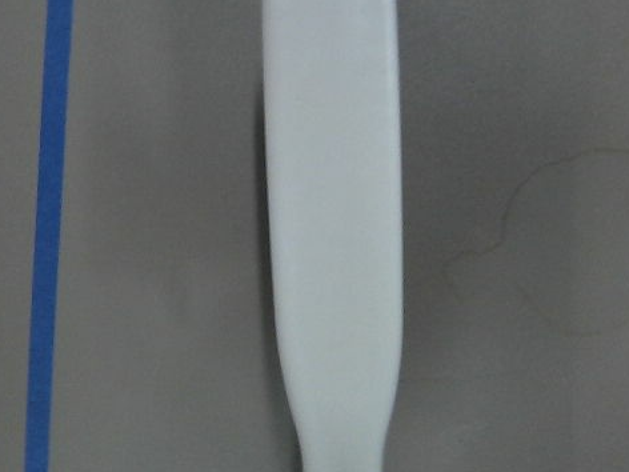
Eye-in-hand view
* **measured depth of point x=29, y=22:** 23 centimeters
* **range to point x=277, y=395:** 24 centimeters
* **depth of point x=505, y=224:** 23 centimeters
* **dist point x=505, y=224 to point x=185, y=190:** 12 centimeters
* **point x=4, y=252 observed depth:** 24 centimeters
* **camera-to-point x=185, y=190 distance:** 23 centimeters
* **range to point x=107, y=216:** 24 centimeters
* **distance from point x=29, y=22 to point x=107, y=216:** 8 centimeters
